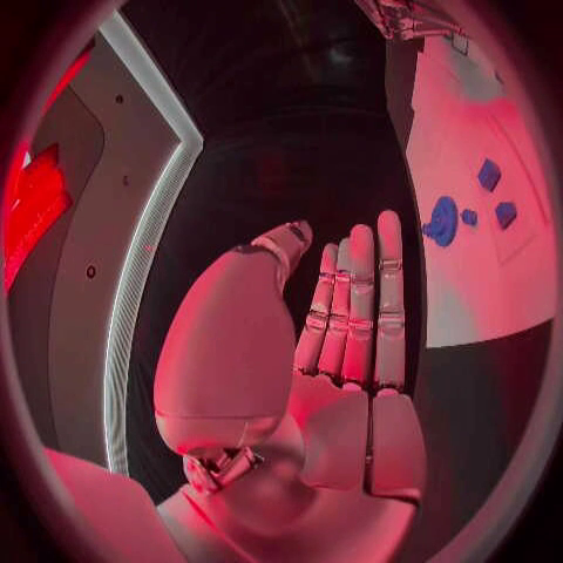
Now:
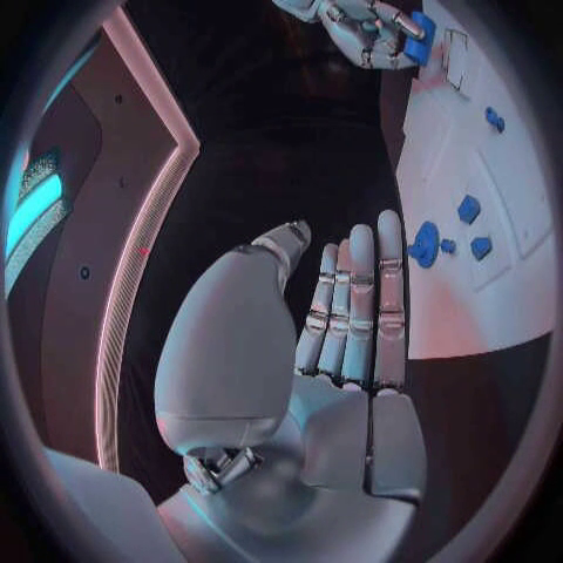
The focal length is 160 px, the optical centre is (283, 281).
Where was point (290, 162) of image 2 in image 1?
[295, 151]
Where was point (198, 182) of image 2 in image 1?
[202, 177]
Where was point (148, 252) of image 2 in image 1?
[154, 249]
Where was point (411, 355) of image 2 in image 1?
[429, 344]
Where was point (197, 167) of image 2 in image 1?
[201, 162]
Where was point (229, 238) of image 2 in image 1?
[234, 231]
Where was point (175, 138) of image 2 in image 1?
[178, 135]
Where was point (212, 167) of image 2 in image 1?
[216, 161]
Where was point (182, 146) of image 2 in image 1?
[185, 142]
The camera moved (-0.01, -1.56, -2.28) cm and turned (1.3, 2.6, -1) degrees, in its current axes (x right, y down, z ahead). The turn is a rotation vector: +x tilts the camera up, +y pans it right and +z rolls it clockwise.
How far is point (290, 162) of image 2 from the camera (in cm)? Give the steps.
Match in image 1: (295, 151)
Lens distortion: too large to triangulate
Estimated depth ≈ 81.6 cm
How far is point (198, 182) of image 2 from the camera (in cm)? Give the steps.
Match in image 1: (202, 177)
Lens distortion: too large to triangulate
Estimated depth ≈ 114.4 cm
